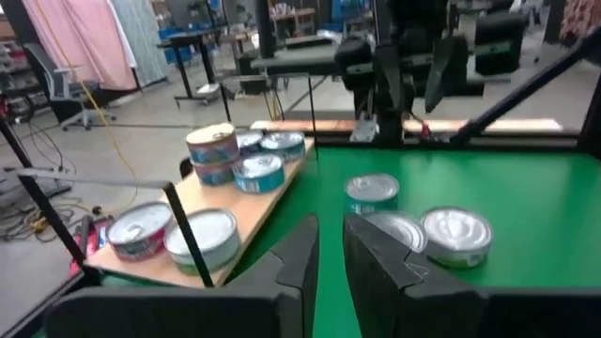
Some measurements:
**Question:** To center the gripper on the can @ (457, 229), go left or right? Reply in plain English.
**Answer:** The can @ (457, 229) lies to the gripper's right.

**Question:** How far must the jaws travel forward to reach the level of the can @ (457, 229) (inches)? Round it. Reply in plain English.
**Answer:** Only counting the approach direction, the can @ (457, 229) is forward of the fingertip plane by 9 inches.

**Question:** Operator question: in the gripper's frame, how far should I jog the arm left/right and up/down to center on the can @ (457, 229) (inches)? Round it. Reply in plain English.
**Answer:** The alignment correction needed for the can @ (457, 229) in gripper coordinates is 7 inches right and 6 inches down.

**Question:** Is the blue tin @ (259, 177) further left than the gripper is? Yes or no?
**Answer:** yes

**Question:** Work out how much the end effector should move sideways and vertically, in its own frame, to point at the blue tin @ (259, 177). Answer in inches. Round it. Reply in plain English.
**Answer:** Aligning the claw with the blue tin @ (259, 177) in the gripper frame takes 3 inches left and 4 inches down.

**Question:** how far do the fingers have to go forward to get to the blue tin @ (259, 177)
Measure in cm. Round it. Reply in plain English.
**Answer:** In the gripper's forward direction, the gap from the tips to the blue tin @ (259, 177) measures 34 centimetres.

